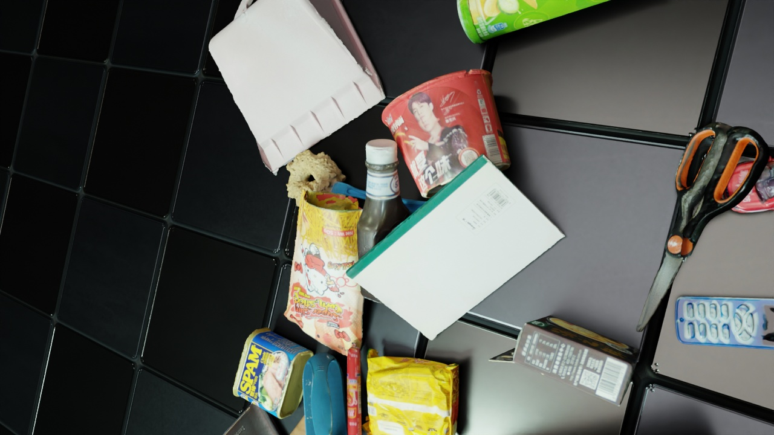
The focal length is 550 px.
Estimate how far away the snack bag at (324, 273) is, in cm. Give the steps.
Edge pixels: (342, 195), (322, 344)
Actual size across the view ≈ 19.9 cm
Apparent size = √((342 − 322)² + (344 − 195)²) = 150 px
Depth = focal length × actual size ÷ apparent size = 550 × 19.9 ÷ 150 = 73.0 cm
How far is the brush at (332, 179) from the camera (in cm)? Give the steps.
Edge pixels: (287, 194), (424, 201)
Actual size across the view ≈ 18.5 cm
Apparent size = √((424 − 287)² + (201 − 194)²) = 137 px
Depth = focal length × actual size ÷ apparent size = 550 × 18.5 ÷ 137 = 74.3 cm
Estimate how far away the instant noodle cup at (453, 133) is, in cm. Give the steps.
Edge pixels: (381, 119), (492, 78)
Actual size across the view ≈ 13.7 cm
Apparent size = √((492 − 381)² + (119 − 78)²) = 118 px
Depth = focal length × actual size ÷ apparent size = 550 × 13.7 ÷ 118 = 63.9 cm
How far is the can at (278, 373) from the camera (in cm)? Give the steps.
Edge pixels: (239, 361), (302, 394)
Actual size across the view ≈ 9.9 cm
Apparent size = √((302 − 239)² + (394 − 361)²) = 71 px
Depth = focal length × actual size ÷ apparent size = 550 × 9.9 ÷ 71 = 76.7 cm
